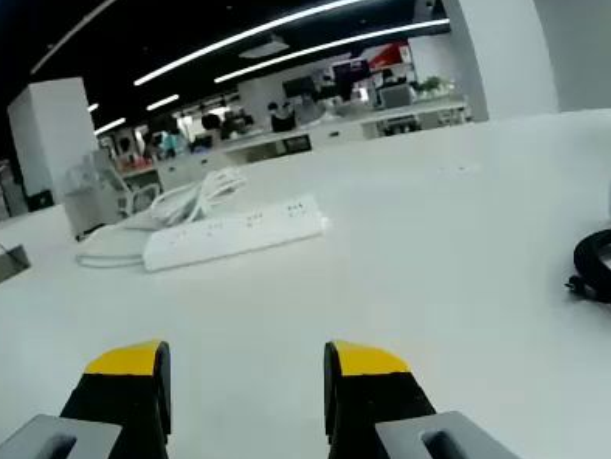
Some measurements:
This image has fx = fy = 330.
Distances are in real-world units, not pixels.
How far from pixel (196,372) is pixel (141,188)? 329.0 centimeters.
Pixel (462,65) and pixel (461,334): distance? 322.7 centimeters.
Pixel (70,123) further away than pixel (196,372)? Yes.
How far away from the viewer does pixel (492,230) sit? 26.2 centimeters.
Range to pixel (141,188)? 302.0 centimeters.
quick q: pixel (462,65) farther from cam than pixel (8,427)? Yes.
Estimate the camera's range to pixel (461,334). 16.6 centimeters.
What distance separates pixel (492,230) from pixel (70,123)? 492.0 centimeters.
